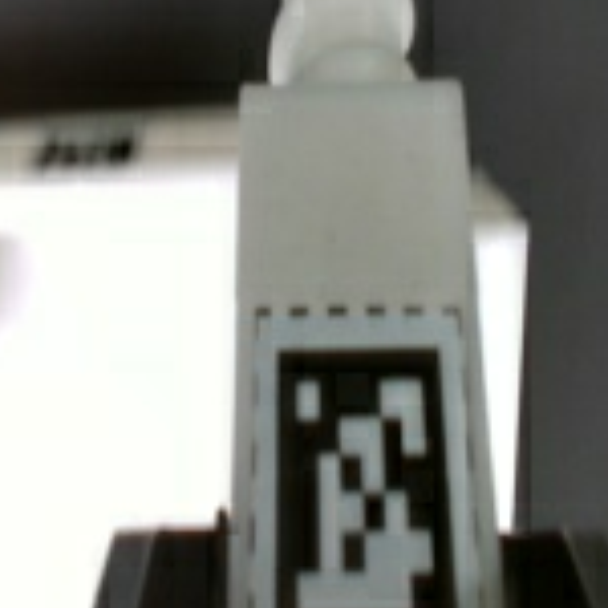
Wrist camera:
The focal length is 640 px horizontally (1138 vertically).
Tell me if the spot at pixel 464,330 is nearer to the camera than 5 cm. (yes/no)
no
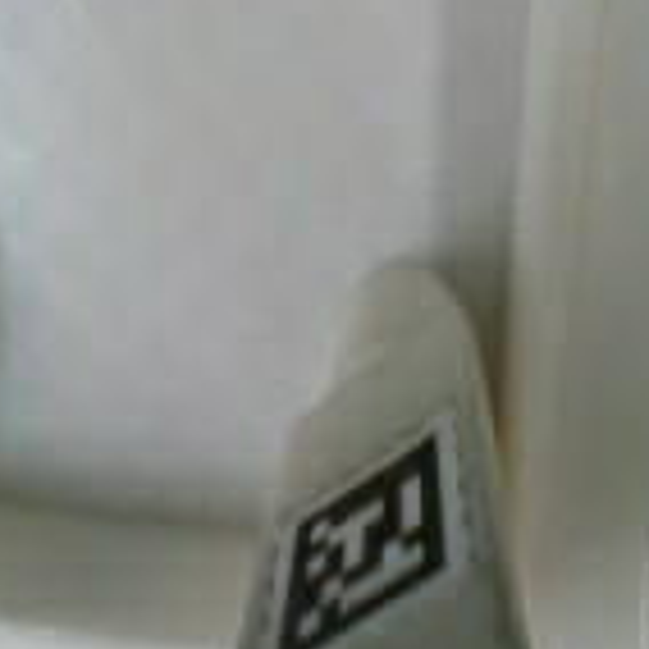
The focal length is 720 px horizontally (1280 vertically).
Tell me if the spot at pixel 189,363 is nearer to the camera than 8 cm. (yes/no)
no
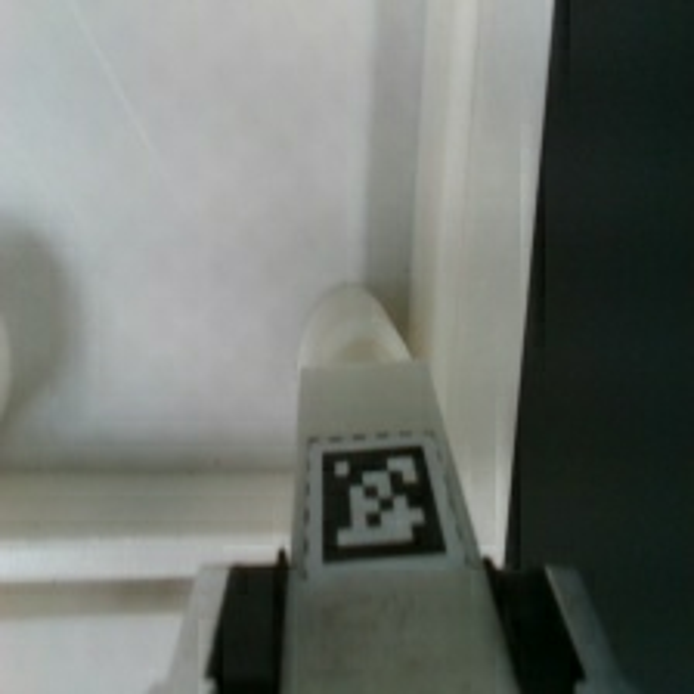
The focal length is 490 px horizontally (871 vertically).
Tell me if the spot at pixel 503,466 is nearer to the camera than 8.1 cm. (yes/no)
no
